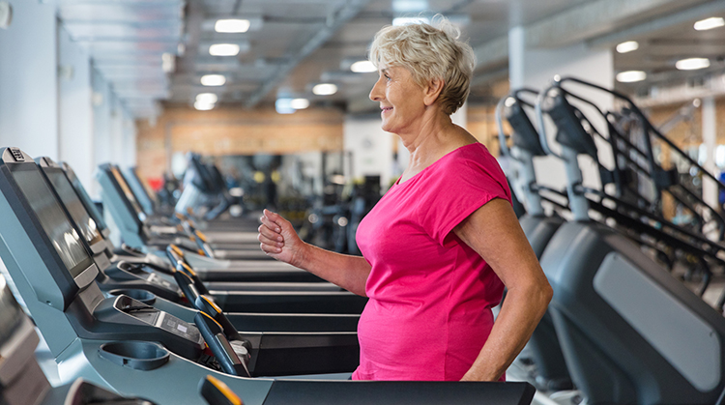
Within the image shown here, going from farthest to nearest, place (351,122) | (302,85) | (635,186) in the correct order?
(351,122), (302,85), (635,186)

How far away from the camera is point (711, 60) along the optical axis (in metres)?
11.0

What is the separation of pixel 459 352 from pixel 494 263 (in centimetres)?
21

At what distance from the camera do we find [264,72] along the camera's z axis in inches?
489

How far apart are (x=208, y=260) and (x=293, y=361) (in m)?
1.69

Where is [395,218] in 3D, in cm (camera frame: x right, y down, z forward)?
(7, 3, 137)

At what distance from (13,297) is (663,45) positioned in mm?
9942

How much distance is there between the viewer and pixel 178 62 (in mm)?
10680

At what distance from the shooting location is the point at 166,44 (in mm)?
6688

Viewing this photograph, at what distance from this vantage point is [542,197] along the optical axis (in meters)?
3.34

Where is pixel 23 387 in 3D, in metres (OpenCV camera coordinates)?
(-0.49, 0.27, 0.96)

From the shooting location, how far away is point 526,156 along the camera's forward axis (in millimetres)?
3283

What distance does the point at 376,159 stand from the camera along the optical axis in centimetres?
1748

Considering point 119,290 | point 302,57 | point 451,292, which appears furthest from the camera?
point 302,57

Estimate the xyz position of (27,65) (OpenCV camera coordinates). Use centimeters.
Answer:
(-248, -101, 492)

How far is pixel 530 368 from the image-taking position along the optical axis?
11.8ft

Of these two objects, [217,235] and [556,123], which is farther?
[217,235]

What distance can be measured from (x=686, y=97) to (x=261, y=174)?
9.65m

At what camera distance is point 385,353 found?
141 centimetres

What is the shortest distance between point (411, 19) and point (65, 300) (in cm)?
99

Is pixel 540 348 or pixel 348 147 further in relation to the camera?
pixel 348 147

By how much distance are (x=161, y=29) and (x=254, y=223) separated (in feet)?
7.80
